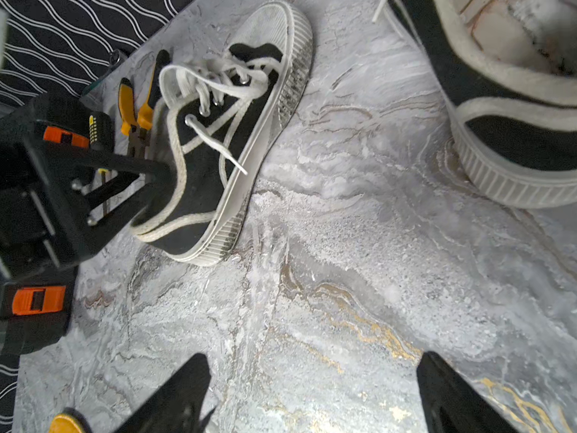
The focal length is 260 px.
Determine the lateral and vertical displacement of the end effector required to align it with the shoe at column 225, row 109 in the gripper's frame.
3.3 in to the left, 2.8 in up
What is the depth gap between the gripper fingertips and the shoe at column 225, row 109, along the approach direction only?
about 7.2 in
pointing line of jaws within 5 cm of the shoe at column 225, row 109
no
